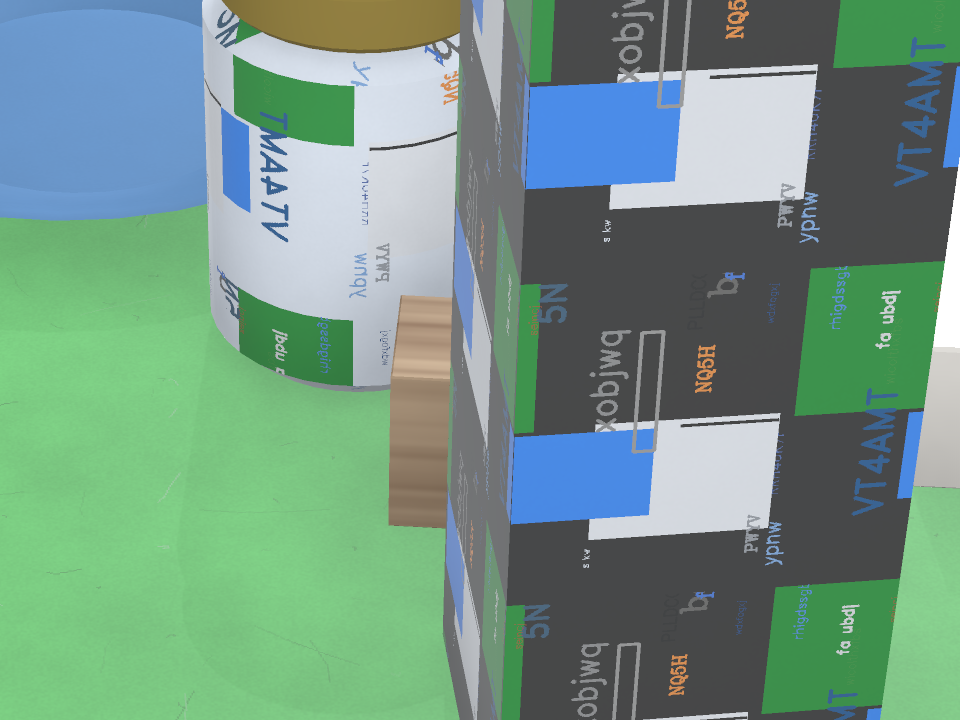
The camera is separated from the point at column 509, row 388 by 0.492 meters.
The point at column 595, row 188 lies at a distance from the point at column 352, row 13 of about 0.162 meters.
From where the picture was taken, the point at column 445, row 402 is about 0.616 meters away.
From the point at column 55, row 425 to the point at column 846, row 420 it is 0.223 meters.
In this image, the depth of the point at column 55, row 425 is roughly 0.661 meters.
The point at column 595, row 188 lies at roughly 0.465 meters from the camera.
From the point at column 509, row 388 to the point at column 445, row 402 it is 0.125 meters.
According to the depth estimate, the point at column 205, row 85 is 0.651 meters from the camera.
